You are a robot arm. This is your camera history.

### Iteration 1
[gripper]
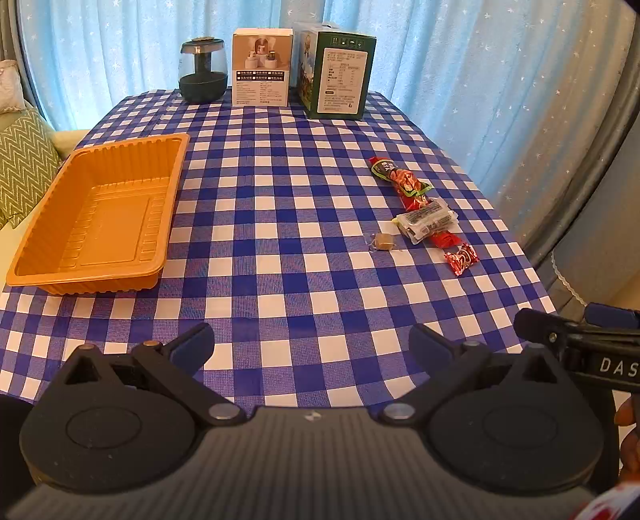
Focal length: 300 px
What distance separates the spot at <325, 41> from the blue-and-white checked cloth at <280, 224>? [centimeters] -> 40.4
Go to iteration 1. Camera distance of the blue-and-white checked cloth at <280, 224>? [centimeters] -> 39.6
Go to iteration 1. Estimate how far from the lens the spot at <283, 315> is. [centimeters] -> 30.7

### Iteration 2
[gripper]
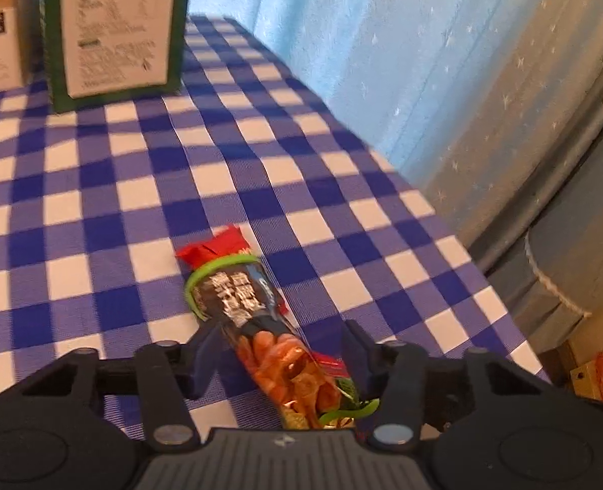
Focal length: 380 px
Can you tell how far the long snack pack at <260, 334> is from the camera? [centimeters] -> 17.0
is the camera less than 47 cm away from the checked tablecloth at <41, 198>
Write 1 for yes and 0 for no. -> 1
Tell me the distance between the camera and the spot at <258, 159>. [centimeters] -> 30.2

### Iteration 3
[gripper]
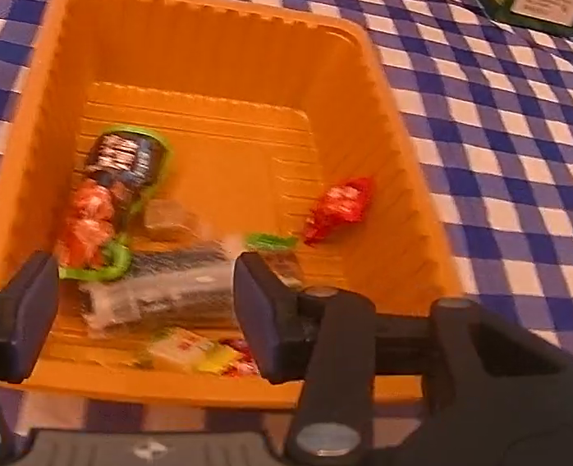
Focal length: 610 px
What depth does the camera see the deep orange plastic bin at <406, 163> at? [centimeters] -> 33.9
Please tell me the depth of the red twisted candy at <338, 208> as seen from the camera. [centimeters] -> 34.6
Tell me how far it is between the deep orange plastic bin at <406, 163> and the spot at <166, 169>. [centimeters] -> 13.8
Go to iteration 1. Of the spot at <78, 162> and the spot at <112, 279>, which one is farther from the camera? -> spot at <78, 162>
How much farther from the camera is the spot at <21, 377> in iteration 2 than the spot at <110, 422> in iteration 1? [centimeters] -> 10.5
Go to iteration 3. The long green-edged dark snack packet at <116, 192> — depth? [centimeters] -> 30.4
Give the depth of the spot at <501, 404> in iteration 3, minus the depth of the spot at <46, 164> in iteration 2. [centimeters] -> -16.7
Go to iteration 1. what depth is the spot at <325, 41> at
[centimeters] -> 48.9
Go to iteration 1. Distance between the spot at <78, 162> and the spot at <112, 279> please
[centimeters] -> 29.0
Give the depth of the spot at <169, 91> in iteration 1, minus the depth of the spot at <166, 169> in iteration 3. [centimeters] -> 36.6
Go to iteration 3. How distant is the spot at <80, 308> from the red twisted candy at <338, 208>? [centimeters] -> 15.0
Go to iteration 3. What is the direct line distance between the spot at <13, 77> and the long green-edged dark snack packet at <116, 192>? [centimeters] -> 14.3
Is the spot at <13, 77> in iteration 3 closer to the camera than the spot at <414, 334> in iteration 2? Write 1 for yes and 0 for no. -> 0
